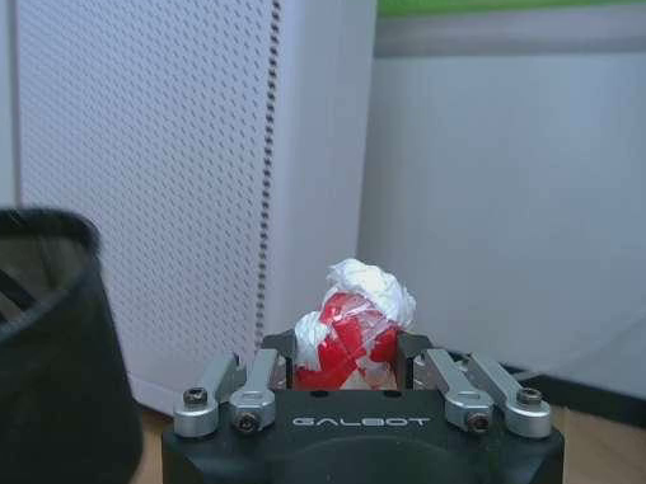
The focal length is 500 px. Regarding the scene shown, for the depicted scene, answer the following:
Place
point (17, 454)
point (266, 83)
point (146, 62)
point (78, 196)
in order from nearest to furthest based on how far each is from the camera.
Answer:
point (17, 454), point (266, 83), point (146, 62), point (78, 196)

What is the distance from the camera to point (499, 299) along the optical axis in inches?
41.30

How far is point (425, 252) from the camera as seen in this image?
110.7cm

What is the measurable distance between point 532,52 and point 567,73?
78mm

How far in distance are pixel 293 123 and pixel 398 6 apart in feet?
1.90

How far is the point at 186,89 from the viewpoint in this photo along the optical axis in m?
0.68

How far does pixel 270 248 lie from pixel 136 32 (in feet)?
1.22

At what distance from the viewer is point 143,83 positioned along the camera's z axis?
714mm

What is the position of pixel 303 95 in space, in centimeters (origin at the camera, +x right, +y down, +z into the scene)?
(-2.6, -19.1, 64.4)

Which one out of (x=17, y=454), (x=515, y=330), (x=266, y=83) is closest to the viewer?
(x=17, y=454)

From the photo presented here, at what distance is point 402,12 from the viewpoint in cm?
104.9

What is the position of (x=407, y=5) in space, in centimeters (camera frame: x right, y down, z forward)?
(18.0, -50.4, 104.3)

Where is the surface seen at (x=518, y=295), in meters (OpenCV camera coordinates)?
(0.404, 0.111, 1.030)

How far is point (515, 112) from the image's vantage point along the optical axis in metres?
0.98

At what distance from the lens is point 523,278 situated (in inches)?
40.20

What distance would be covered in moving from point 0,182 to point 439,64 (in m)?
0.91

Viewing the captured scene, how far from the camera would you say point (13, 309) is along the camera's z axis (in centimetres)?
50.6

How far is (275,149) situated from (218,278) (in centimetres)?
20.3

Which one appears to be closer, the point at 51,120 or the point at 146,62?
the point at 146,62

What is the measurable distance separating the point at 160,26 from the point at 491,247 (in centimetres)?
74.9

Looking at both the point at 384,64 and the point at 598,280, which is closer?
the point at 598,280

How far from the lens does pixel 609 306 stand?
0.95m

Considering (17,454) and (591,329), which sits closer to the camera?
(17,454)
